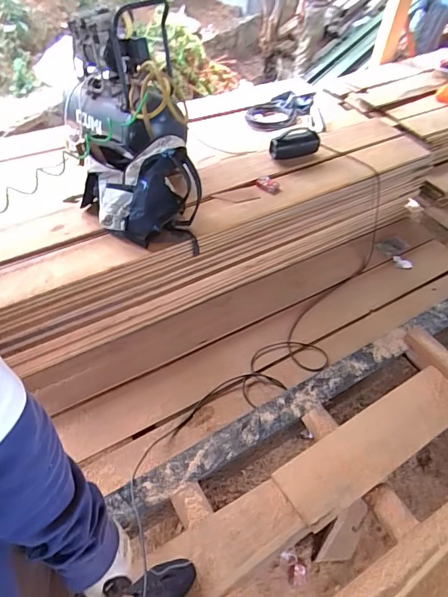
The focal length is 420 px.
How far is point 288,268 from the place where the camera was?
1954 mm

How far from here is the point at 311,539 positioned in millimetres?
1930

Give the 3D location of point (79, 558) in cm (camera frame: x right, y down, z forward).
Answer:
(-16.2, 29.0, 46.8)

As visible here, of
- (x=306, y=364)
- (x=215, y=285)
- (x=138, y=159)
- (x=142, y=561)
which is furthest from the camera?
(x=215, y=285)

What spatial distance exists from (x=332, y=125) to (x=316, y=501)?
1897mm

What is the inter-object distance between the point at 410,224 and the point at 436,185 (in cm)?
28.2

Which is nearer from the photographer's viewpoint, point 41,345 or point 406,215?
point 41,345

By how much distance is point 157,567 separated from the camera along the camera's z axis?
108.1 centimetres

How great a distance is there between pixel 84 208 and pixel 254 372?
941 millimetres

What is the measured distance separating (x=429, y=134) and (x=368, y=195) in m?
0.733

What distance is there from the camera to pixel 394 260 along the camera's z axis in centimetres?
206.6

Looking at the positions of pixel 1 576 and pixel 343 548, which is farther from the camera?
pixel 343 548

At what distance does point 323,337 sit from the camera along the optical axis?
1750 mm

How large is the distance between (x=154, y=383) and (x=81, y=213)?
0.742 metres

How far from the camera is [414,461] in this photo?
7.420 ft

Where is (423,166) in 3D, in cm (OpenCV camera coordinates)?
(100.5, -66.4, 211.0)

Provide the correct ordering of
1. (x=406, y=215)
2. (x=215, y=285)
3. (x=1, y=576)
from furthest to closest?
(x=406, y=215), (x=215, y=285), (x=1, y=576)

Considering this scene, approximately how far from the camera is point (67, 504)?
455 millimetres

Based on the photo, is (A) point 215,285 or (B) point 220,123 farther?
(B) point 220,123

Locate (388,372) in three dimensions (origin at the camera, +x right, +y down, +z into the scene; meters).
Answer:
(0.701, 0.316, 1.782)

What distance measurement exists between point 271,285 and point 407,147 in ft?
3.375

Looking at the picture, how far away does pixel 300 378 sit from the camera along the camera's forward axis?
160.6 centimetres

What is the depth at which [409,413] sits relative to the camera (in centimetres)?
141.2
